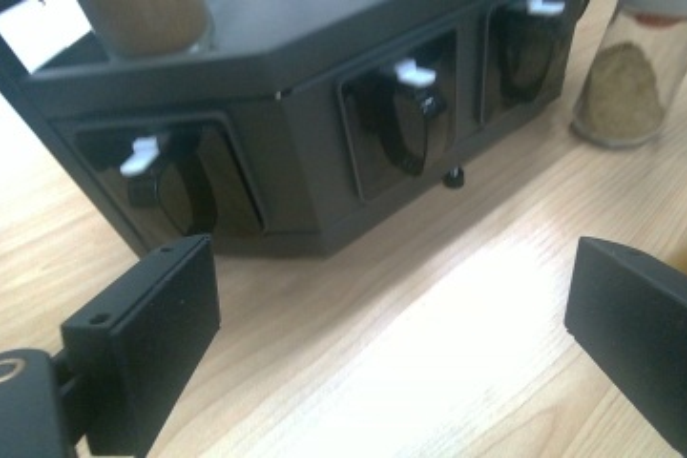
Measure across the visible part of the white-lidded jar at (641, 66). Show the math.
True size ≈ 5.4 cm
Edges: (600, 49), (679, 82)
Apparent size = √((679 - 600)² + (82 - 49)²) = 86 px
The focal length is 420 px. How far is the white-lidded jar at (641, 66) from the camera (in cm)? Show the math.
Depth = focal length · true size / apparent size = 420 · 5.4 / 86 = 26.4 cm
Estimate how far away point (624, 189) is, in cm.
27.2
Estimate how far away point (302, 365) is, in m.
0.21
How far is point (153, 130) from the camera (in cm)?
18.4
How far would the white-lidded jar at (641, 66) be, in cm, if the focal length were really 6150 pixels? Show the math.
Depth = focal length · true size / apparent size = 6150 · 5.4 / 86 = 386.2 cm
